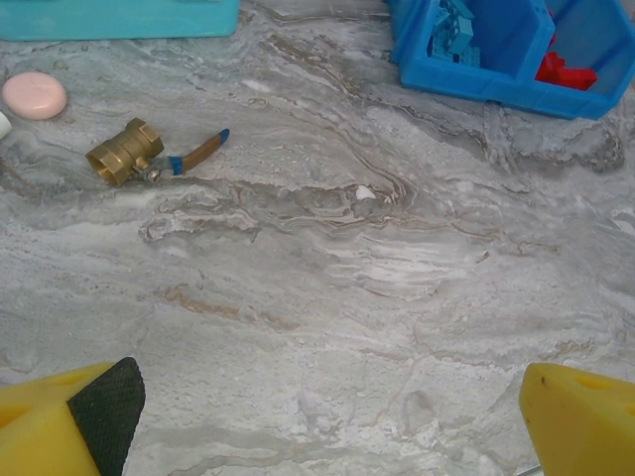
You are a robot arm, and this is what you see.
Q: Identify whichever of the tray @ (496, 83) and the spot at (313, 205) lies farther from the camera.
A: the tray @ (496, 83)
Q: I'm trying to tell which is farther from the camera, the spot at (614, 52) or the spot at (121, 390).
A: the spot at (614, 52)
Q: Camera-to-spot at (190, 381) range?
A: 30.1 cm
Q: what is distance of the spot at (347, 414) to the camera
A: 32.0 cm
Q: Estimate how far the spot at (347, 414) lies from the spot at (313, 205) in the physical scene.
A: 19.7 cm
